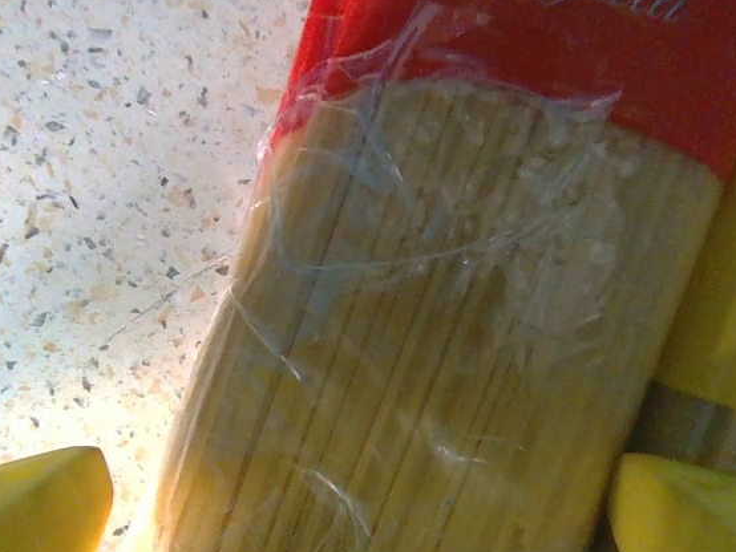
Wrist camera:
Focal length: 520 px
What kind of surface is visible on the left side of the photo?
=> A pale speckled surface
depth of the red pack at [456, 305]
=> Looks like 82 millimeters.
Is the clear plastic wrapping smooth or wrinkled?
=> Wrinkled
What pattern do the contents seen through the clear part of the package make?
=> Long, thin parallel lines
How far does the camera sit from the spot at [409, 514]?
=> The depth is 83 millimeters.
